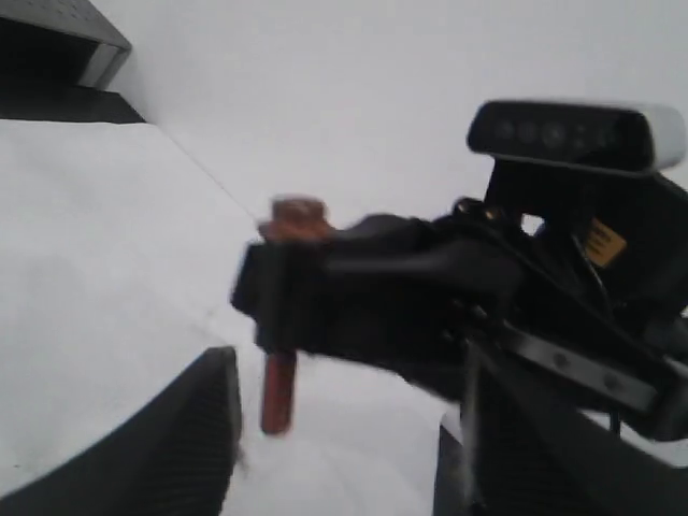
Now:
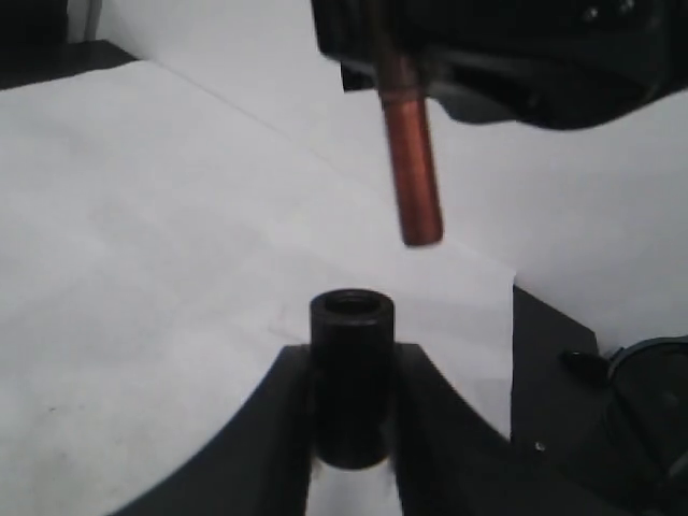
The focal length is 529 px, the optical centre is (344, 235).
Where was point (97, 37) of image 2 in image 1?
[110, 88]
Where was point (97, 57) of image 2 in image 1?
[105, 107]
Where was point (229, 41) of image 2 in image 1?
[235, 131]
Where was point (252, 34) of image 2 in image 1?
[258, 133]
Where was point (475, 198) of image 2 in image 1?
hidden
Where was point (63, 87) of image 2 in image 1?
[70, 130]
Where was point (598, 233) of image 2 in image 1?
hidden
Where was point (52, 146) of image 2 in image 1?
[48, 187]
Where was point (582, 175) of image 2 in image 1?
hidden
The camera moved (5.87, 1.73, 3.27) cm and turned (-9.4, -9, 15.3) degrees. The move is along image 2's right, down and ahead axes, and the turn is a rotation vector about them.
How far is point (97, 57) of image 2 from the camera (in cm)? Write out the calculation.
Match in image 1: (105, 107)
Lens distortion: small
Corrected for the turn = (105, 107) rotated by (9.4, 9, -15.3) degrees = (155, 80)
Disparity in x = 155 − 97 = 58 px
Pixels from centre = 155 − 344 = -189 px
Depth = (focal length × move right − pixels from centre × move ahead) / disparity = (529 × 5.87 − (-189) × 3.27) / 58 = (3105.23 − (-618.03)) / 58 = 3723.26 / 58 = 64.2 cm
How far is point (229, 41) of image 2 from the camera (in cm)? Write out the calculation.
Match in image 1: (235, 131)
Lens distortion: small
Corrected for the turn = (235, 131) rotated by (9.4, 9, -15.3) degrees = (281, 64)
Disparity in x = 281 − 229 = 52 px
Pixels from centre = 281 − 344 = -63 px
Depth = (focal length × move right − pixels from centre × move ahead) / disparity = (529 × 5.87 − (-63) × 3.27) / 52 = (3105.23 − (-206.01)) / 52 = 3311.24 / 52 = 63.7 cm
